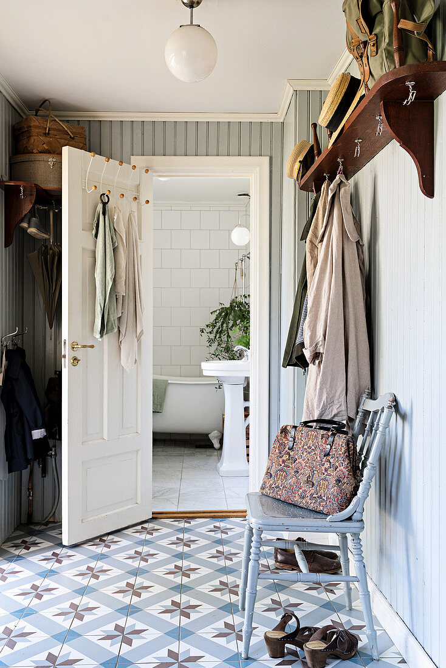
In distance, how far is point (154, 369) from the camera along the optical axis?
5973 mm

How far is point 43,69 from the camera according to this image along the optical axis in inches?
110

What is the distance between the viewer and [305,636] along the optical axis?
1.96 meters

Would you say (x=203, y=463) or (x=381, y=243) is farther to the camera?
(x=203, y=463)

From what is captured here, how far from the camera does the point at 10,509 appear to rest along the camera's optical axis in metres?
3.13

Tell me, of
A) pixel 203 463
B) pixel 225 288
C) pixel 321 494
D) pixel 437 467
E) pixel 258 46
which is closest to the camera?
pixel 437 467

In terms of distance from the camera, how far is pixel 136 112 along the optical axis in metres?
3.35

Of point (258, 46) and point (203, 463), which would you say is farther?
point (203, 463)

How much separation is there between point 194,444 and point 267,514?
374 centimetres

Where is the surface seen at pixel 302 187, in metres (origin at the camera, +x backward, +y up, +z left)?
(-2.73, 0.73, -0.40)

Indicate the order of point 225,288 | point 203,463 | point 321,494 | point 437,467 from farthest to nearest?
point 225,288 > point 203,463 > point 321,494 > point 437,467

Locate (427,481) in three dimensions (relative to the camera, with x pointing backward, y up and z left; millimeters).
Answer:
(-1712, -463, -640)

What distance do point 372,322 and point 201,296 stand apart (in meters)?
3.85

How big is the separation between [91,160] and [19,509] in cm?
210

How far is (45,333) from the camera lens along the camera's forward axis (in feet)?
11.1

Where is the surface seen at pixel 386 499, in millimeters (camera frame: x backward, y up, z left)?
(-2111, -639, -630)

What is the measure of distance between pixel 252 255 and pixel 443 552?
88.8 inches

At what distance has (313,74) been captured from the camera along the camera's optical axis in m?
2.87

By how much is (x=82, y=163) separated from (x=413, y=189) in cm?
190

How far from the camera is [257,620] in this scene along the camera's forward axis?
2150mm

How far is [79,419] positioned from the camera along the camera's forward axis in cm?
301

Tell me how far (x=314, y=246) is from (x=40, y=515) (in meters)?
2.35

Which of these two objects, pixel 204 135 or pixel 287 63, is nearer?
pixel 287 63
